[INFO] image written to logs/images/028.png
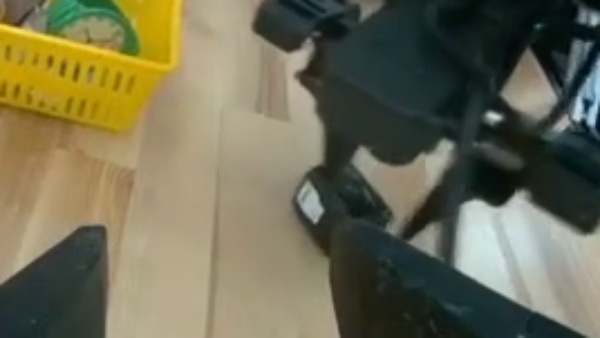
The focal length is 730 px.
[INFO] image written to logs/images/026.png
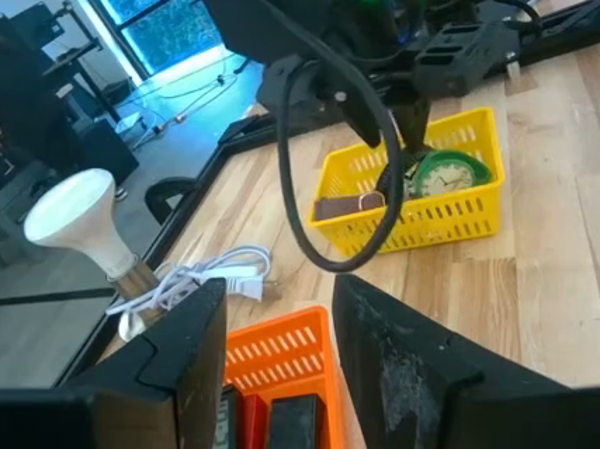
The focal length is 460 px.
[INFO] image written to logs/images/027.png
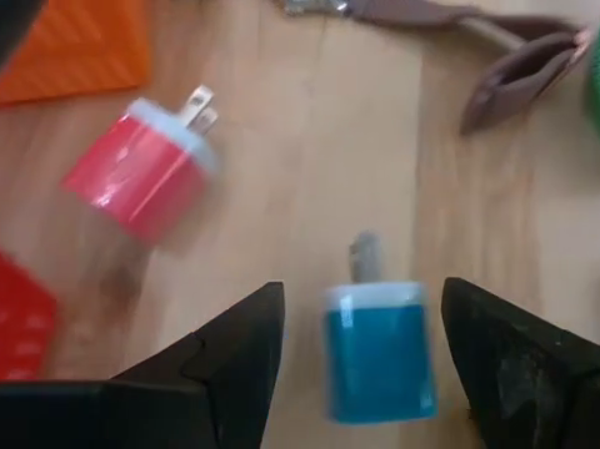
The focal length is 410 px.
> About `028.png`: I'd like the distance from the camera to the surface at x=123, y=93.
Roughly 0.37 metres
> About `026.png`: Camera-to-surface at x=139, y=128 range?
Roughly 4.16 metres
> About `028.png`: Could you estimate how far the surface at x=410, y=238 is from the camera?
Roughly 0.40 metres
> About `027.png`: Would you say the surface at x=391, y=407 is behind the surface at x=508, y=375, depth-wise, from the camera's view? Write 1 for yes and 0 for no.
1
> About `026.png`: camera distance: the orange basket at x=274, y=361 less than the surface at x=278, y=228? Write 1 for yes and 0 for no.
1
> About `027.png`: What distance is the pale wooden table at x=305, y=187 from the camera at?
Roughly 0.15 metres
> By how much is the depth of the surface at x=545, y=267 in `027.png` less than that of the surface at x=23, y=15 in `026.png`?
3.37 metres
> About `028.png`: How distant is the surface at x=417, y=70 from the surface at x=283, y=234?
Roughly 0.13 metres
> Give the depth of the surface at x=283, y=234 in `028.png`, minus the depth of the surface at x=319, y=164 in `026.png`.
-0.20 metres
